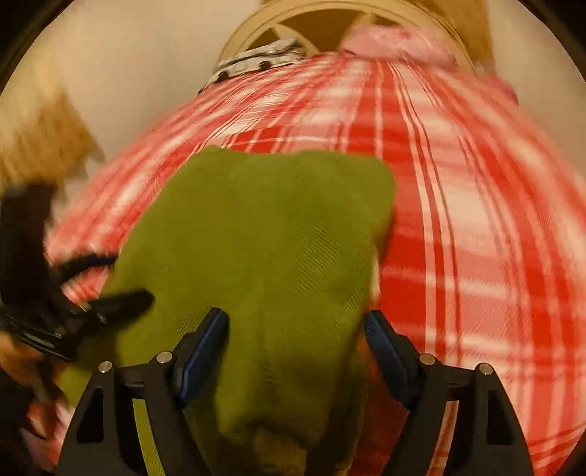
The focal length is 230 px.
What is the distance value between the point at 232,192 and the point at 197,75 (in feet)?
6.556

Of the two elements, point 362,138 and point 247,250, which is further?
point 362,138

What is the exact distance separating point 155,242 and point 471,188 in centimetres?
27.9

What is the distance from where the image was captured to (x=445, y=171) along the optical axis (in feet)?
0.585

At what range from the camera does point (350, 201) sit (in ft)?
0.451

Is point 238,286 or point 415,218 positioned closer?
point 238,286

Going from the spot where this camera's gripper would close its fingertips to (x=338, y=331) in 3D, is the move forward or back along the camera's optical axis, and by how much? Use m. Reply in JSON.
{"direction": "back", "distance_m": 0.031}

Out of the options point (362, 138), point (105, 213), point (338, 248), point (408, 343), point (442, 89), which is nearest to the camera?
point (408, 343)

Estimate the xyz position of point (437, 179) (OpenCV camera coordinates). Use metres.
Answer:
(0.134, -0.068, 0.174)

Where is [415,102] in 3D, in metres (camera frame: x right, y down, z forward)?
(0.216, -0.268, 0.298)

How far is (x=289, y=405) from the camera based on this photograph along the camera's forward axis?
8.5 centimetres

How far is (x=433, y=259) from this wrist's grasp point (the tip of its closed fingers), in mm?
98

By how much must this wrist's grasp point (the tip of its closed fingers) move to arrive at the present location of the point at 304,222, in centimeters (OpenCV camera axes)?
(0.4, -5.4, 0.2)

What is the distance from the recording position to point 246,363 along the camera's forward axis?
93mm

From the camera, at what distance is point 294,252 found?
0.121 m

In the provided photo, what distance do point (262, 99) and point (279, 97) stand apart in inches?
1.86

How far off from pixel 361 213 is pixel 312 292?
0.058 m

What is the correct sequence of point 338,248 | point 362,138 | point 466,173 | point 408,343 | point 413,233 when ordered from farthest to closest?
point 362,138 → point 466,173 → point 413,233 → point 338,248 → point 408,343

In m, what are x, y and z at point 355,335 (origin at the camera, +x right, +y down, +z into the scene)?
(0.028, 0.040, 0.100)

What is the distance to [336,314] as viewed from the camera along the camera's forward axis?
4.00 inches

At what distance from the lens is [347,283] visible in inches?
4.27

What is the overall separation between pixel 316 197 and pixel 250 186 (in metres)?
0.055

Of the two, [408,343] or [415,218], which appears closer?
[408,343]

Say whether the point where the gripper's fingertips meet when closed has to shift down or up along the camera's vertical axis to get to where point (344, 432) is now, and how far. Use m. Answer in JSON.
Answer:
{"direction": "down", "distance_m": 0.054}

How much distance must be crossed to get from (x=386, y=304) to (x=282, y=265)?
0.217 feet

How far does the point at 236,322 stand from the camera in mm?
106

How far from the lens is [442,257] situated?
13.2cm
